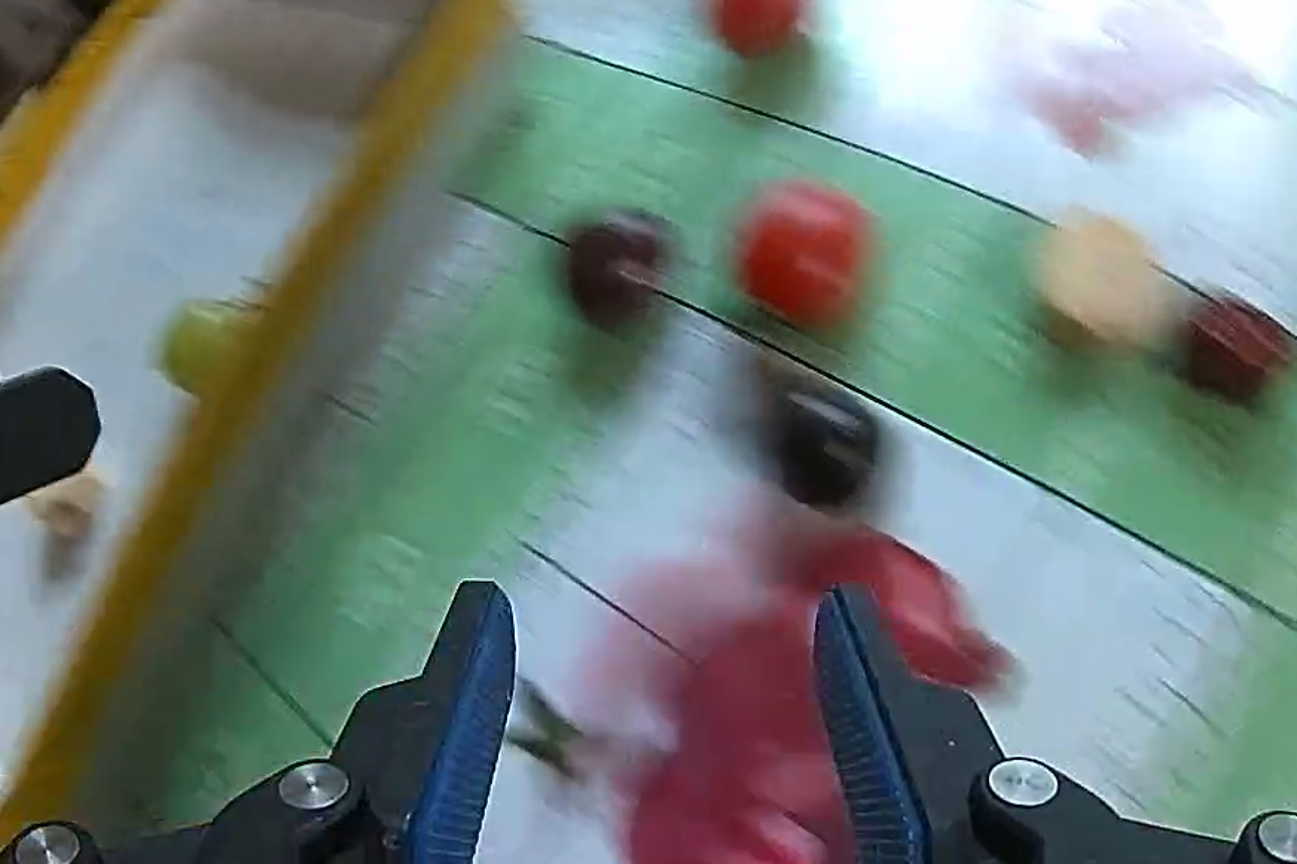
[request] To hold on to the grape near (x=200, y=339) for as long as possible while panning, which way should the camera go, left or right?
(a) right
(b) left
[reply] b
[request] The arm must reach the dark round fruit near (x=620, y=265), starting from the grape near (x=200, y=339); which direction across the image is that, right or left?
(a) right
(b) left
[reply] a
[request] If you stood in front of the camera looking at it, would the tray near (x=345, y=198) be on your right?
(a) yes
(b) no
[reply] a
